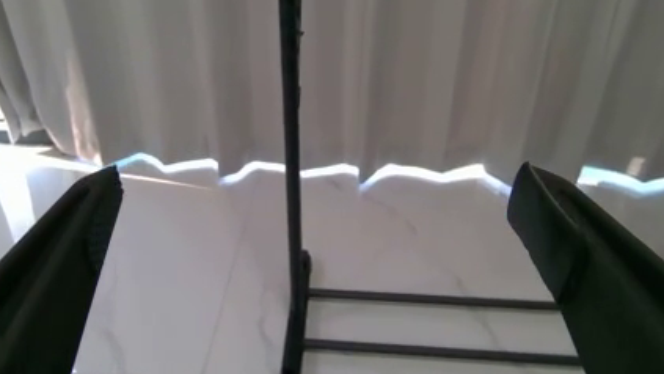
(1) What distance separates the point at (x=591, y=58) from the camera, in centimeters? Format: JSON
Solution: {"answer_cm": 135.9}
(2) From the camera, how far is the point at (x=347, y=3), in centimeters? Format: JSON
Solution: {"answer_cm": 132.0}
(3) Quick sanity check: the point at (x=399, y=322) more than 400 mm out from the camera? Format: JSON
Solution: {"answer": true}
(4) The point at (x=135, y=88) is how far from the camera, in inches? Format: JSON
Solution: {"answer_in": 56.9}
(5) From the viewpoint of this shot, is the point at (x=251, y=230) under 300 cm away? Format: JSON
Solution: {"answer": true}
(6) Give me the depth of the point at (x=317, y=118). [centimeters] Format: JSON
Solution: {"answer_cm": 147.9}
